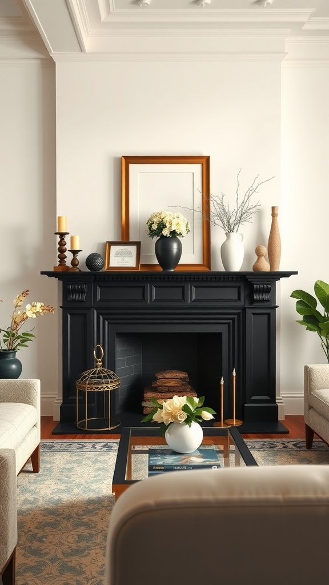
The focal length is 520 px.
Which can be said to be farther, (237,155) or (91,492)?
(237,155)

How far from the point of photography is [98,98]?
443cm

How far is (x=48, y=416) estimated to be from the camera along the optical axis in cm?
468

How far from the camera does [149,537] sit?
81 centimetres

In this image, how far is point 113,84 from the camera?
443 centimetres

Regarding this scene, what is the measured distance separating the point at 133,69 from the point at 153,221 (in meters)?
1.33

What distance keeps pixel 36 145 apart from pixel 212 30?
1.77m

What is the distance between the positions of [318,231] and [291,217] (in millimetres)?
267

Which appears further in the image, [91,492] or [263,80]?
[263,80]

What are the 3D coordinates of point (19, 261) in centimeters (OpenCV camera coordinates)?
(-127, -27, 461)

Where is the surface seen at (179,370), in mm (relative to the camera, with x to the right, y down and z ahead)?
(137, 704, 4734)

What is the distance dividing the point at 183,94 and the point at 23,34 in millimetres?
1440

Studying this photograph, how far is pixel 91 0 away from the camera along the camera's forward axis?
380cm

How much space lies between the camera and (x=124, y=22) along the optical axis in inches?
164

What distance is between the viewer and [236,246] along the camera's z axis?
4289 mm

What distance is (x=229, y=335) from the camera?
4426 millimetres

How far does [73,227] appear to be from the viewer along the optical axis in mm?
4457

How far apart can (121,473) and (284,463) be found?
150 centimetres

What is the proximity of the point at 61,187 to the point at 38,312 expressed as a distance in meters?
1.12

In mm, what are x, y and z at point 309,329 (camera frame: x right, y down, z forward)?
(1195, 309, 4328)

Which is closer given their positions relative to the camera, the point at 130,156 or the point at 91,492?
the point at 91,492
